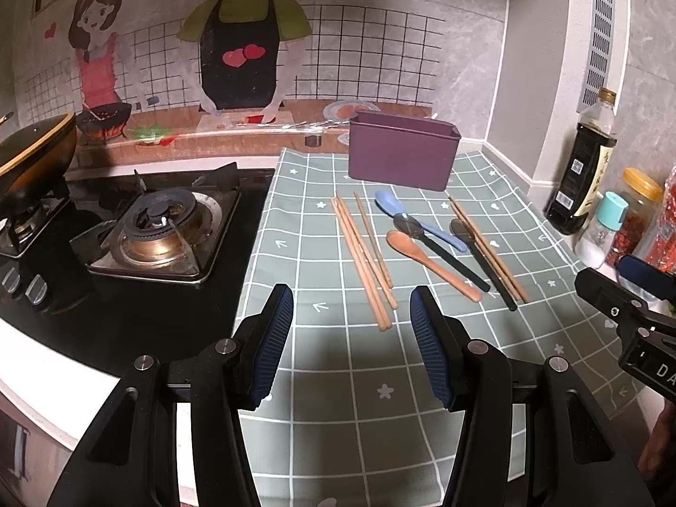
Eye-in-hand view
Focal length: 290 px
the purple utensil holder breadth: 17.6 cm
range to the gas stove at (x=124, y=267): 27.3 cm
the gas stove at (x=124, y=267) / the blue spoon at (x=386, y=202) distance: 37.4 cm
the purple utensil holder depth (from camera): 46.3 cm
